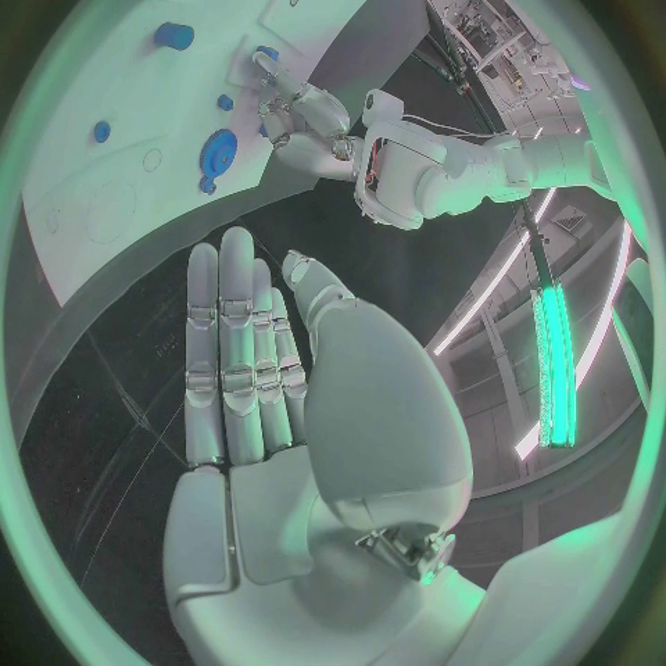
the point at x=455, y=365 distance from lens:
257.9 centimeters
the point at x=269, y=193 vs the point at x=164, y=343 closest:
The point at x=269, y=193
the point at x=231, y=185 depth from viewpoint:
27.9 centimeters
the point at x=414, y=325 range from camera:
116.8 centimeters
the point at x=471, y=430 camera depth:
209.6 centimeters
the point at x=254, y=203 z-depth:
40.4 centimeters
